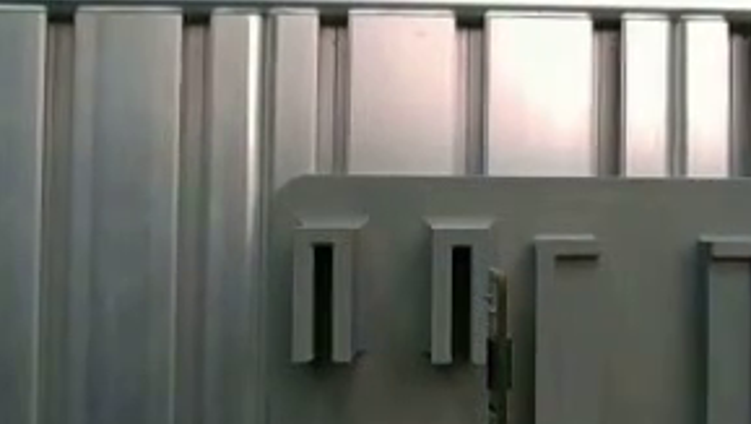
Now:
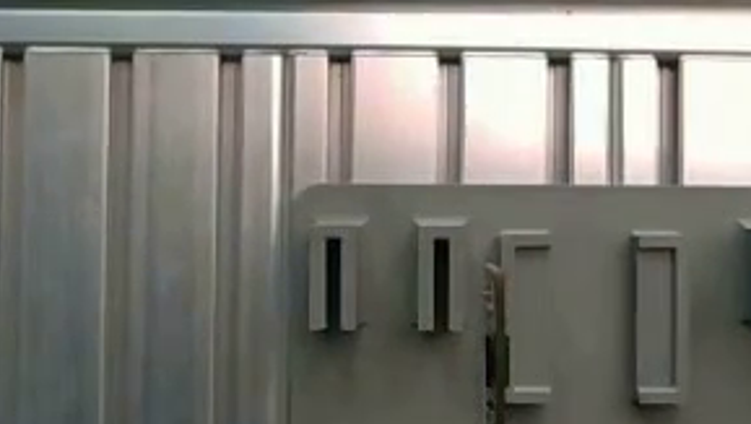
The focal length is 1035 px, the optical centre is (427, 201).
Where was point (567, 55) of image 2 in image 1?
[617, 17]
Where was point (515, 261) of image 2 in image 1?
[555, 273]
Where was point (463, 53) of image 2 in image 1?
[488, 13]
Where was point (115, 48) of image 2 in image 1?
[53, 5]
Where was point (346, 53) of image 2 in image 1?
[342, 12]
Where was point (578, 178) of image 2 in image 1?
[630, 169]
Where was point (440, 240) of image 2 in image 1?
[460, 247]
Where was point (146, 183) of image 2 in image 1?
[91, 175]
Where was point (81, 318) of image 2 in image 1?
[8, 344]
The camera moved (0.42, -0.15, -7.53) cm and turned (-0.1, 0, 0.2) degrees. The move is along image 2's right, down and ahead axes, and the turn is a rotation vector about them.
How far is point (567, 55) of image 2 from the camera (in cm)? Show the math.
Match in image 1: (617, 17)
Lens distortion: small
With the camera's turn undone = (617, 17) rotated by (0.1, 0, -0.2) degrees = (616, 14)
Parallax in x = 616 - 567 = 49 px
Pixels from centre = 616 - 427 = 189 px
Depth = (focal length * move right - pixels from centre * move ahead) / parallax = (1035 * 0.42 - 189 * (-7.53)) / 49 = (434.7 - (-1423.17)) / 49 = 1857.87 / 49 = 37.9 cm
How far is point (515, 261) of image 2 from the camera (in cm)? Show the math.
Match in image 1: (555, 273)
Lens distortion: small
With the camera's turn undone = (555, 273) rotated by (0.1, 0, -0.2) degrees = (555, 271)
Parallax in x = 555 - 515 = 40 px
Pixels from centre = 555 - 427 = 128 px
Depth = (focal length * move right - pixels from centre * move ahead) / parallax = (1035 * 0.42 - 128 * (-7.53)) / 40 = (434.7 - (-963.84)) / 40 = 1398.54 / 40 = 35.0 cm
